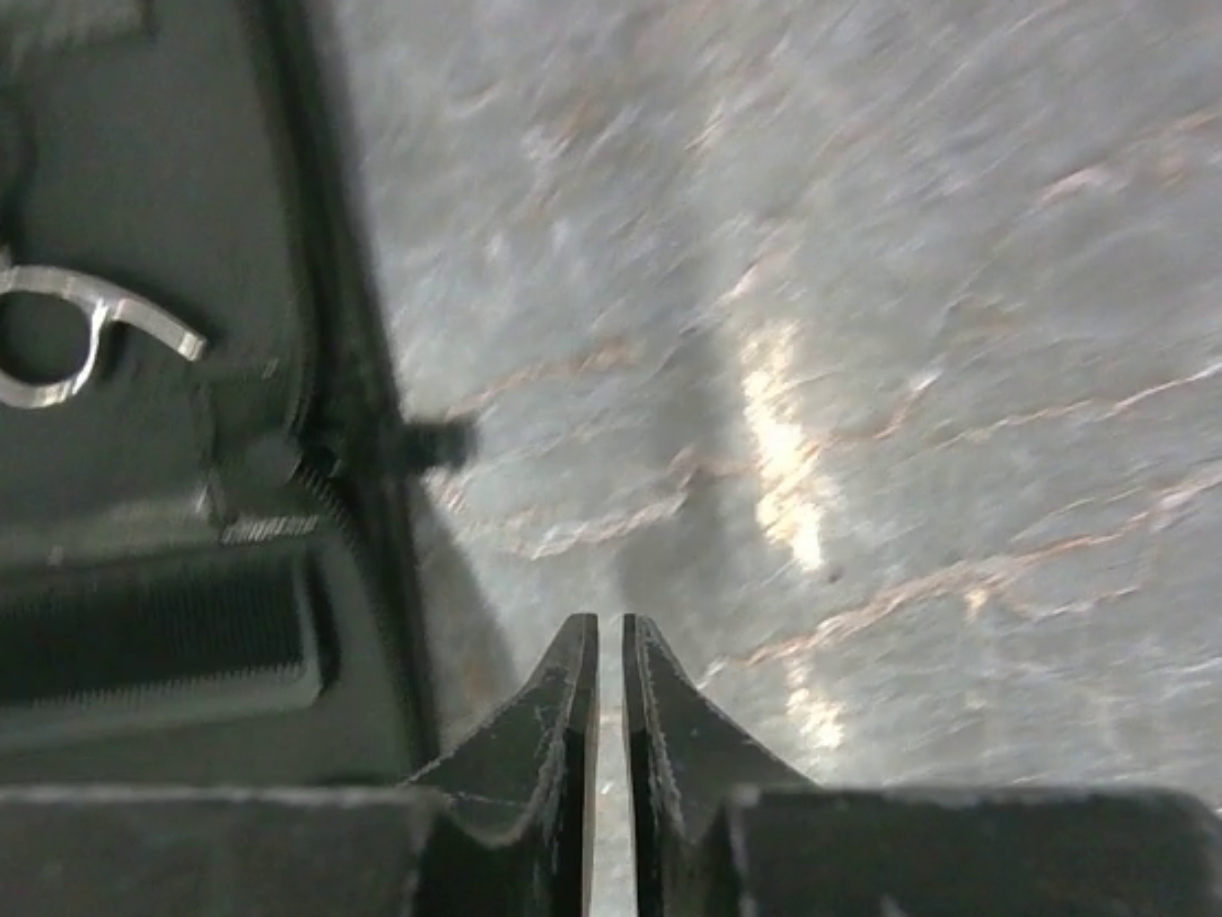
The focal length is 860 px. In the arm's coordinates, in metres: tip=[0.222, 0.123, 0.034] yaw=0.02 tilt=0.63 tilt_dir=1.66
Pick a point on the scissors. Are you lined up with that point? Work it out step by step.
Scissors: at (106, 304)
Where the gripper would land, going straight down: (618, 587)
Offset right in the image ~ -0.094 m
Offset up in the image ~ 0.056 m
Image right, in the arm's axes = (cos(yaw), sin(yaw)) = (cos(0.02), sin(0.02)) = (1.000, 0.020)
Image up, in the arm's axes = (-sin(yaw), cos(yaw)) = (-0.020, 1.000)
Move = offset right * image right + offset up * image up = -0.094 * (1.000, 0.020) + 0.056 * (-0.020, 1.000) = (-0.095, 0.054) m
New position = tip + move = (0.222, 0.123) + (-0.095, 0.054) = (0.127, 0.177) m
Distance to move = sqrt((-0.095)**2 + 0.054**2) = 0.109 m
Lined up (within 0.02 m)? 0.109 >= 0.02, so no
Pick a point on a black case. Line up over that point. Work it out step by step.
Black case: at (170, 568)
Where the gripper would land, going straight down: (618, 587)
Offset right in the image ~ -0.086 m
Offset up in the image ~ 0.007 m
Image right, in the arm's axes = (cos(yaw), sin(yaw)) = (cos(0.02), sin(0.02)) = (1.000, 0.020)
Image up, in the arm's axes = (-sin(yaw), cos(yaw)) = (-0.020, 1.000)
Move = offset right * image right + offset up * image up = -0.086 * (1.000, 0.020) + 0.007 * (-0.020, 1.000) = (-0.086, 0.005) m
New position = tip + move = (0.222, 0.123) + (-0.086, 0.005) = (0.136, 0.128) m
Distance to move = sqrt((-0.086)**2 + 0.005**2) = 0.086 m
Lined up already (within 0.02 m)? 0.086 >= 0.02, so no
